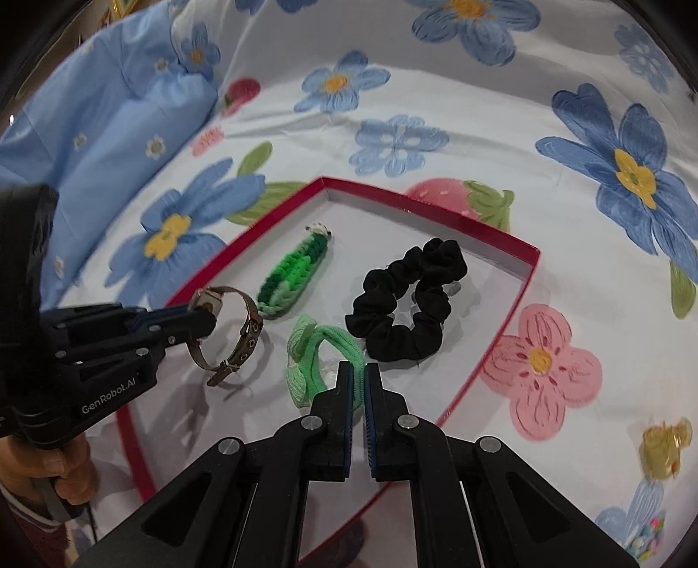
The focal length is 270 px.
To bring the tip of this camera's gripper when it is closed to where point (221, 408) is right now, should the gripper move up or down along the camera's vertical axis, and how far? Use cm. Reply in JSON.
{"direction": "down", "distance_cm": 3.7}

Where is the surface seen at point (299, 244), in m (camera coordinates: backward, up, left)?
(-0.220, 0.047, 0.046)

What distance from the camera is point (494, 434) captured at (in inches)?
4.49

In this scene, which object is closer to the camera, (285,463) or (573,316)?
(285,463)

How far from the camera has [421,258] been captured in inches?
6.17

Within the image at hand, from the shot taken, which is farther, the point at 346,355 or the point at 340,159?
the point at 340,159

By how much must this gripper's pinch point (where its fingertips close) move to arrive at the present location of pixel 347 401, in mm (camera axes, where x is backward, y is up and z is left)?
(37, 0, 4)

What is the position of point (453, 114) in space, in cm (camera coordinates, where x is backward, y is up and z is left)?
(-24.6, 21.9, -11.7)

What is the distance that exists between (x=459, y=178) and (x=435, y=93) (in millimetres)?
159

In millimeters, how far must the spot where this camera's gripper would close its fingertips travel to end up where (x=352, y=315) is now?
39

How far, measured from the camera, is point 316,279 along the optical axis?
0.658ft

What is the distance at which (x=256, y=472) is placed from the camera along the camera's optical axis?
6.1 centimetres

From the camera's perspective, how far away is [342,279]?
7.69 inches

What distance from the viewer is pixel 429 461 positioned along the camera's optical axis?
2.37 inches

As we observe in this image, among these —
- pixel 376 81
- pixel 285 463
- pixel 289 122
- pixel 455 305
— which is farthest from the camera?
pixel 289 122

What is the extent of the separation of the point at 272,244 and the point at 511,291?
19.9 cm

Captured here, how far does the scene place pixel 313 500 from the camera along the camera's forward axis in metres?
0.113

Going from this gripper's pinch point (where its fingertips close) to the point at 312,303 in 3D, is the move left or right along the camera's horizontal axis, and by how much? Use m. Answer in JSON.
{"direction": "left", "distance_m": 0.031}

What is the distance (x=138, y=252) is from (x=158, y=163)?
0.825 ft

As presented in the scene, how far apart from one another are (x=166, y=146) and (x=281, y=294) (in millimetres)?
498

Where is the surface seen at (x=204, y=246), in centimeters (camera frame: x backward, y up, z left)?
(-24.4, 5.5, 15.5)

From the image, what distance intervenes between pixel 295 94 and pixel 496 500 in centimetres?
49.4

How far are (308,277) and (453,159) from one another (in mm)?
183

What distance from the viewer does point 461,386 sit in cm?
13.2

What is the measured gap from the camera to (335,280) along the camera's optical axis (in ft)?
0.644

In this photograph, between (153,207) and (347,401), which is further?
(153,207)

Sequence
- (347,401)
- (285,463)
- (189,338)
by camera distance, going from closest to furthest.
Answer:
(285,463), (347,401), (189,338)
